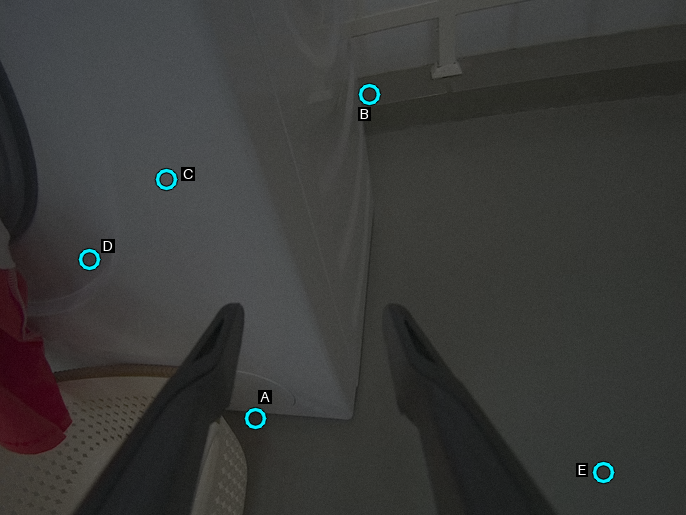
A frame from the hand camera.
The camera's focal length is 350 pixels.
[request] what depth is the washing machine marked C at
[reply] Roughly 0.178 m.
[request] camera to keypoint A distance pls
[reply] Roughly 0.426 m.
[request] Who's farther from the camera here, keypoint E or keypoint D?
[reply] Keypoint E.
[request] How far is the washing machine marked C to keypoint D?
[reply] Roughly 0.139 m.
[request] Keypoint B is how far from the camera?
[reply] Roughly 0.927 m.
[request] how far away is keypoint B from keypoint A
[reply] Roughly 0.821 m.
